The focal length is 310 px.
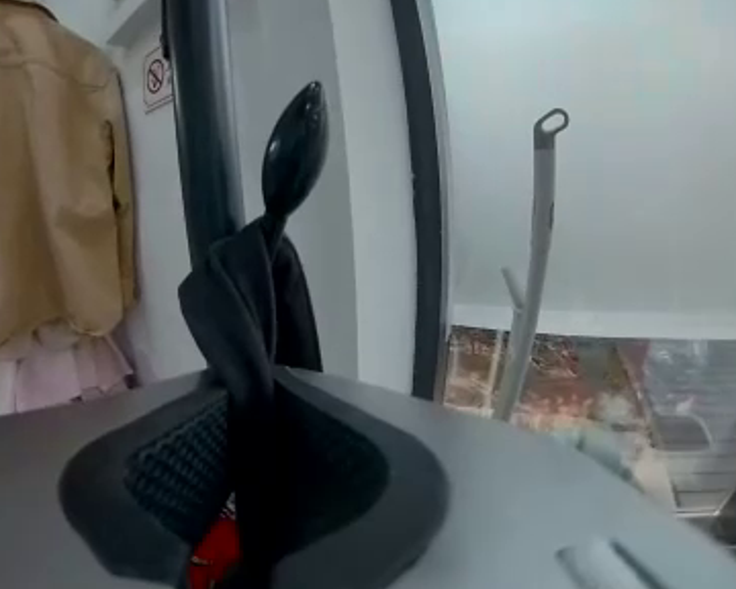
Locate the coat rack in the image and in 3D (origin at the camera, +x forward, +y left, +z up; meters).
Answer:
(197,9), at (0.077, 0.063, 0.115)

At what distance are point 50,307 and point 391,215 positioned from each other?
705mm

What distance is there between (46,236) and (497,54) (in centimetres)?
93.5

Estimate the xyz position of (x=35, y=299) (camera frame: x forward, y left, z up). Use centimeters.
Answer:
(40.2, 64.7, -5.6)

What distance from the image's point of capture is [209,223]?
10.8cm

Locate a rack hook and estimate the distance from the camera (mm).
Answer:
[295,156], 97 mm

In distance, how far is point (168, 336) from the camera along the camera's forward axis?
2.056 ft

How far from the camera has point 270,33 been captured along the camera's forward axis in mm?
261

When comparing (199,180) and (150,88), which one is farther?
(150,88)

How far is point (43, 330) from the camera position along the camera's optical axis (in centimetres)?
51.9

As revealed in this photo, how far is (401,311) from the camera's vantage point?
537mm

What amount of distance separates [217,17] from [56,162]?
589 millimetres

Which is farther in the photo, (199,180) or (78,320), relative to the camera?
(78,320)

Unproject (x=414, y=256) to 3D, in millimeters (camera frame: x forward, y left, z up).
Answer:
(564, -82, 65)

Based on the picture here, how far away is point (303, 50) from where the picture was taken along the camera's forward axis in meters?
0.260

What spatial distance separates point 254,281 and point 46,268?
25.84 inches

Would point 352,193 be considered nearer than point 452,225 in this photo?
Yes

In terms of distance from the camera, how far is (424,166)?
50.3 cm

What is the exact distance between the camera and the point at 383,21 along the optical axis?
0.363 metres
